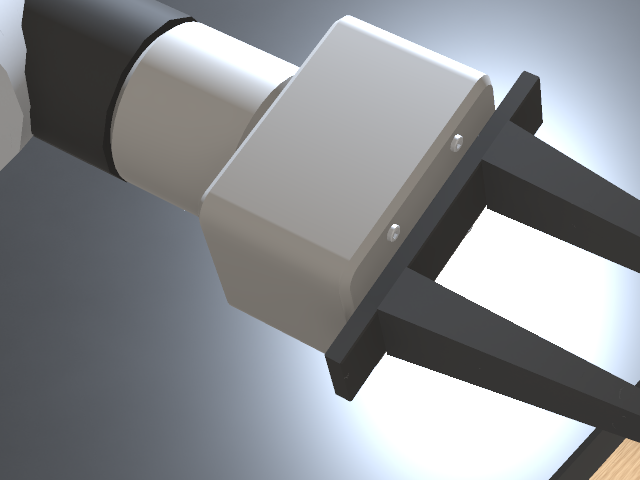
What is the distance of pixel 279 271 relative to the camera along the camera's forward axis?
0.54m

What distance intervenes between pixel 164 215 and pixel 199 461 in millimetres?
147

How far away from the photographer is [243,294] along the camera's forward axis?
57.5 cm

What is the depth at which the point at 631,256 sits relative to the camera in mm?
555

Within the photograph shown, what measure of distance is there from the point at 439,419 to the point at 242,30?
27.5cm

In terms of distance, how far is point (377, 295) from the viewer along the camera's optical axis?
54.3 cm

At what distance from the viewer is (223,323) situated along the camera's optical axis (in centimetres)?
82.5

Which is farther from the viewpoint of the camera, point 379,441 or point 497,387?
point 379,441

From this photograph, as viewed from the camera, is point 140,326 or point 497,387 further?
point 140,326

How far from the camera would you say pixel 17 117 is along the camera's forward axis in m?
0.59

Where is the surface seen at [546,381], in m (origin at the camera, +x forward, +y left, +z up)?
(0.526, -0.061, -0.038)

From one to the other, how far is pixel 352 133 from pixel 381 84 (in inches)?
0.72

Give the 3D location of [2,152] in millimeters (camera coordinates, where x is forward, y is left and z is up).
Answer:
(609, 99, 27)

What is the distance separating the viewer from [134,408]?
79.0 cm

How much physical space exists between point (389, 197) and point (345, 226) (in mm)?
15

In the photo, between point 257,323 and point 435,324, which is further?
point 257,323

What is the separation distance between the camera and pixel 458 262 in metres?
0.85

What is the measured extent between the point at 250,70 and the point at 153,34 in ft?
0.11

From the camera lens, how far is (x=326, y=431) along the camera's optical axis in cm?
78.1

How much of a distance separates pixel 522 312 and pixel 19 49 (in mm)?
310

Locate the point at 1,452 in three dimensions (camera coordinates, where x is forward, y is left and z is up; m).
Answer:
(0.774, 0.127, -0.084)
